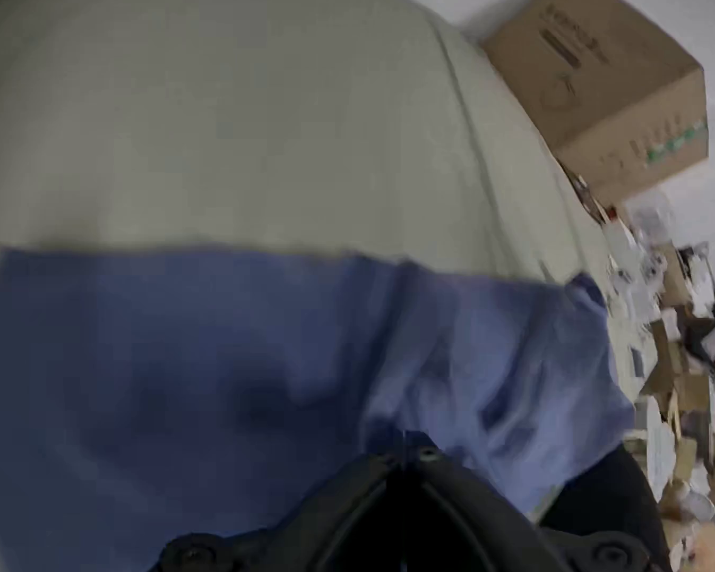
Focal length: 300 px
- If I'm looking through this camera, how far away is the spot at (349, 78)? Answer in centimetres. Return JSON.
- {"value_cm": 22.5}
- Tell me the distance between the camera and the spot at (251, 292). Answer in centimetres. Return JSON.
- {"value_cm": 12.4}
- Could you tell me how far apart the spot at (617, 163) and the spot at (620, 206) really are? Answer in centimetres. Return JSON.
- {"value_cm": 39.0}
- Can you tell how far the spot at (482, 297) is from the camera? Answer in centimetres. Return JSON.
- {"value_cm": 19.4}
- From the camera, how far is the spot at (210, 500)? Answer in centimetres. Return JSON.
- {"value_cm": 8.5}
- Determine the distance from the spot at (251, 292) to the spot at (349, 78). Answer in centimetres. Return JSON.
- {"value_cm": 21.0}
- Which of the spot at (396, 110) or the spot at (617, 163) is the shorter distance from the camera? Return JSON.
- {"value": "spot at (396, 110)"}
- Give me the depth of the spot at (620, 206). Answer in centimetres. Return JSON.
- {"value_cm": 85.8}
